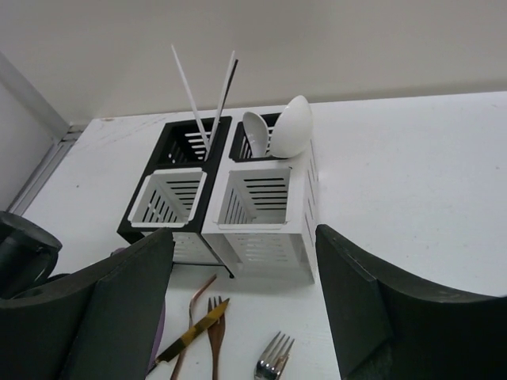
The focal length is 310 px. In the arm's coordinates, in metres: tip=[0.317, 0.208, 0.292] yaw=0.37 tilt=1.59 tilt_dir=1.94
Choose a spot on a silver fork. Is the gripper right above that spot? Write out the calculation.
Silver fork: pixel (272, 363)
Where the gripper would land: (311, 363)
Gap right in the picture ≈ -0.044 m
Gap up in the picture ≈ 0.001 m
Picture right, in the arm's axes = (cos(yaw), sin(yaw)) = (cos(0.37), sin(0.37)) = (0.932, 0.362)
Picture up, in the arm's axes = (-sin(yaw), cos(yaw)) = (-0.362, 0.932)
Move = gap right × picture right + gap up × picture up = -0.044 × (0.932, 0.362) + 0.001 × (-0.362, 0.932) = (-0.041, -0.015) m
Goal = tip + move = (0.317, 0.208) + (-0.041, -0.015) = (0.276, 0.193) m
Length of the move = √((-0.041)² + (-0.015)²) = 0.044 m
Lined up (within 0.02 m)? 0.044 ≥ 0.02, so no
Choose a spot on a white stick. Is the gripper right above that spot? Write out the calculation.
White stick: pixel (203, 131)
Where the gripper would land: (311, 363)
Gap right in the picture ≈ -0.099 m
Gap up in the picture ≈ 0.261 m
Picture right, in the arm's axes = (cos(yaw), sin(yaw)) = (cos(0.37), sin(0.37)) = (0.932, 0.362)
Picture up, in the arm's axes = (-sin(yaw), cos(yaw)) = (-0.362, 0.932)
Move = gap right × picture right + gap up × picture up = -0.099 × (0.932, 0.362) + 0.261 × (-0.362, 0.932) = (-0.187, 0.207) m
Goal = tip + move = (0.317, 0.208) + (-0.187, 0.207) = (0.130, 0.415) m
Length of the move = √((-0.187)² + 0.207²) = 0.279 m
Lined up (within 0.02 m)? 0.279 ≥ 0.02, so no
